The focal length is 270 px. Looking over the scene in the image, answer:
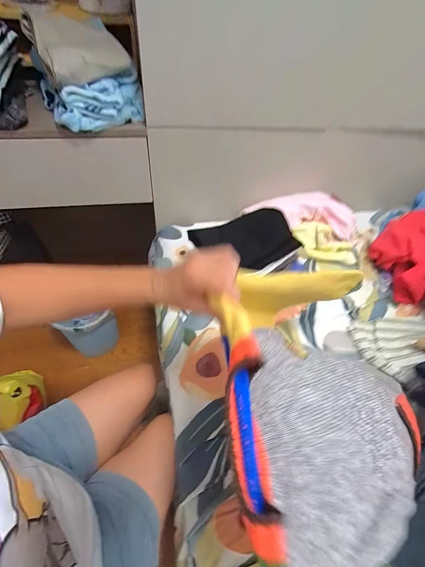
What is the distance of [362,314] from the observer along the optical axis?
0.72 metres

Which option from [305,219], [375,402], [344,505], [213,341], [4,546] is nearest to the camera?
[4,546]

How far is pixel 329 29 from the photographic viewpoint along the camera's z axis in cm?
54.7

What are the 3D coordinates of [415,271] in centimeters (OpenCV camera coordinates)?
(52.6, -1.6, 73.4)

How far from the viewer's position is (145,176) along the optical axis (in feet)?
2.68

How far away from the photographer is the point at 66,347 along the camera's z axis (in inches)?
45.86

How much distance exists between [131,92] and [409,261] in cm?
84.0

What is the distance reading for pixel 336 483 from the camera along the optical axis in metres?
0.25

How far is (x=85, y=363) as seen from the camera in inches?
42.84

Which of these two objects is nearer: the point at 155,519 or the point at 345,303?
the point at 155,519

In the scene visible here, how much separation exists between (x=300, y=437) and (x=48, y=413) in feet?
1.55

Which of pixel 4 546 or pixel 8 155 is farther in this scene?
pixel 8 155

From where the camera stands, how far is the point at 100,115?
0.70 m

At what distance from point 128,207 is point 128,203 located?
0.01m

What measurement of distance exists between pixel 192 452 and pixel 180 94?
71.3 cm

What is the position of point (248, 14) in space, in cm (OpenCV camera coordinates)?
(4.2, -32.8, 40.3)

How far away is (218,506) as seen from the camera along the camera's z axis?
0.42 m

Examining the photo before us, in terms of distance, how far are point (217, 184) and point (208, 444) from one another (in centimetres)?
67.2

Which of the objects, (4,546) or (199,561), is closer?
(4,546)

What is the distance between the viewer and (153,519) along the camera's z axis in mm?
384

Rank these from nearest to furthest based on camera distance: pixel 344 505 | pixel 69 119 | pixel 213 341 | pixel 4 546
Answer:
pixel 4 546, pixel 344 505, pixel 213 341, pixel 69 119

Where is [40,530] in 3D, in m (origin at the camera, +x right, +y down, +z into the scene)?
(-0.157, 0.226, 0.205)
